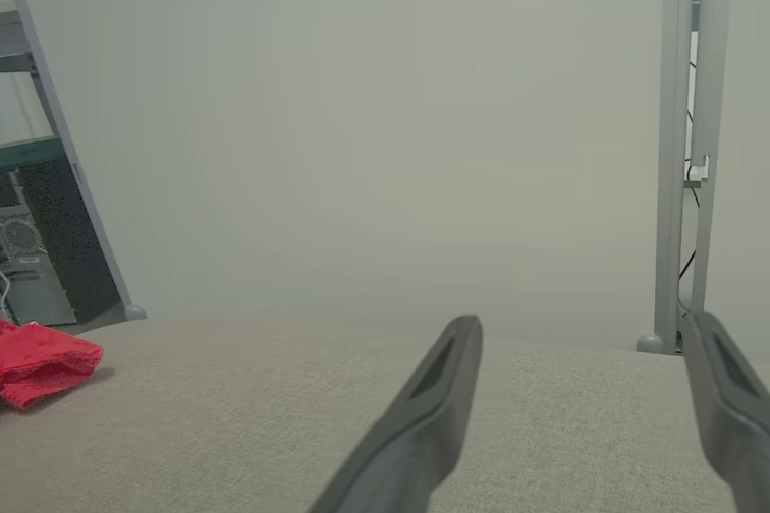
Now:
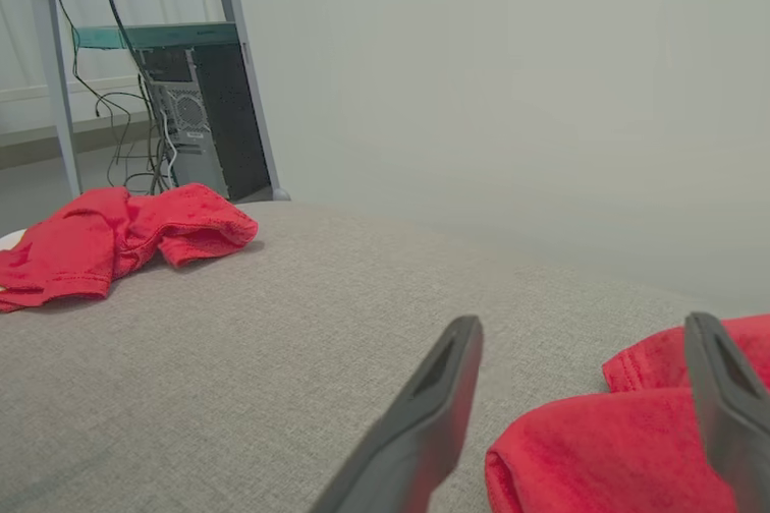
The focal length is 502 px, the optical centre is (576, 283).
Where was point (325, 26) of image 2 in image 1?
[160, 138]
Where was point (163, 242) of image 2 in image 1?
[4, 389]
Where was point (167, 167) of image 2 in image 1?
[0, 299]
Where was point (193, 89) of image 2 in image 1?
[21, 211]
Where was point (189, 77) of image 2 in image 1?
[16, 200]
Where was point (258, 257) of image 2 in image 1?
[109, 383]
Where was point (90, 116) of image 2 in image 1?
out of view
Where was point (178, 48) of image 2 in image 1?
[0, 171]
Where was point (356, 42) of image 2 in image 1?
[196, 149]
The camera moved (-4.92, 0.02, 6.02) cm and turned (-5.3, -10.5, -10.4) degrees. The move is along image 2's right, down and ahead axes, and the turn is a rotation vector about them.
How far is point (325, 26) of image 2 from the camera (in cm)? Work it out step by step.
Match in image 1: (160, 138)
Lens distortion: too large to triangulate
Estimated depth ≈ 76.6 cm
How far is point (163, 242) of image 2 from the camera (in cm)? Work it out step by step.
Match in image 1: (4, 389)
Lens distortion: too large to triangulate
Estimated depth ≈ 37.6 cm
